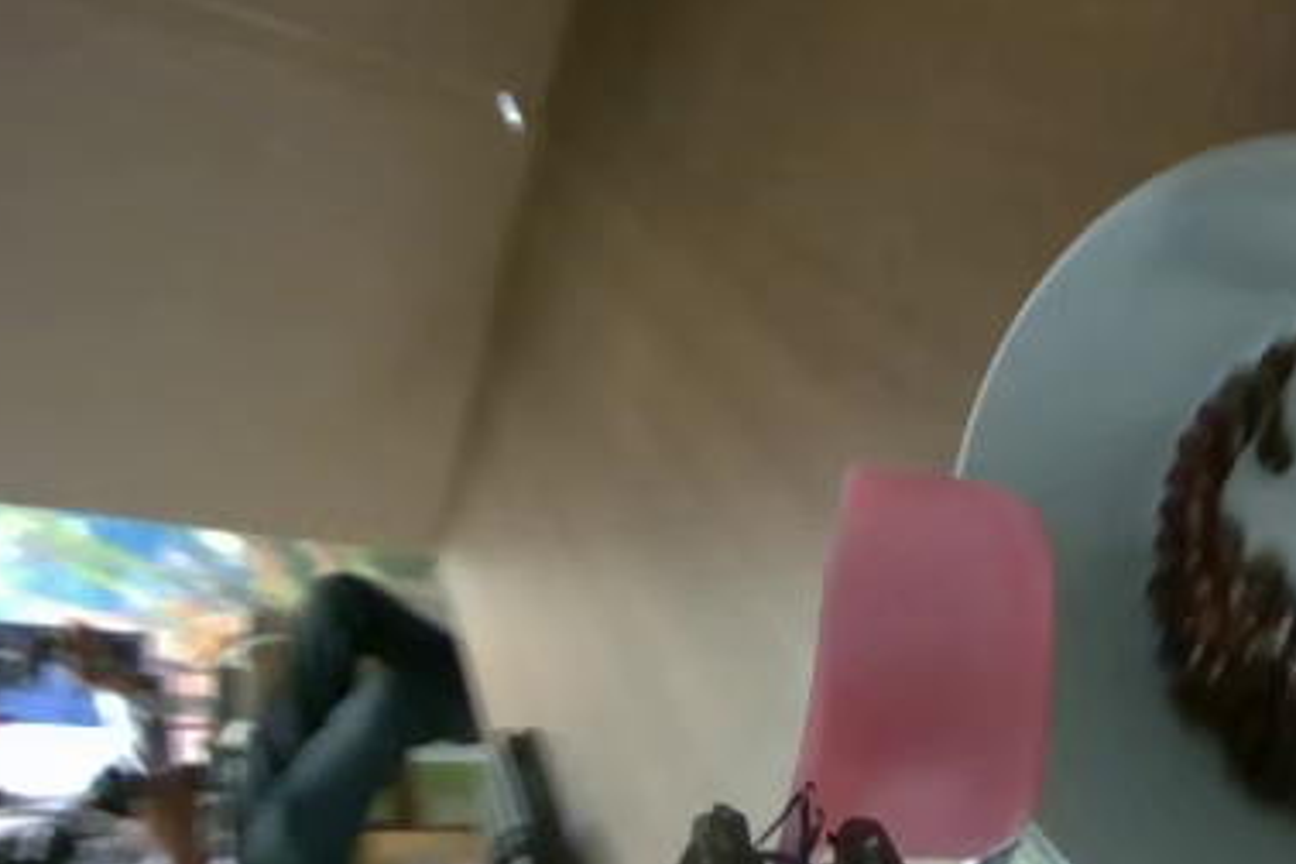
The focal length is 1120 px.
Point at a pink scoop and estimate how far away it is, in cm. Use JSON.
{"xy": [927, 738], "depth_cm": 10.7}
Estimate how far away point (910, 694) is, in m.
0.107
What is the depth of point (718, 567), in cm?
50.3
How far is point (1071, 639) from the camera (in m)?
0.216
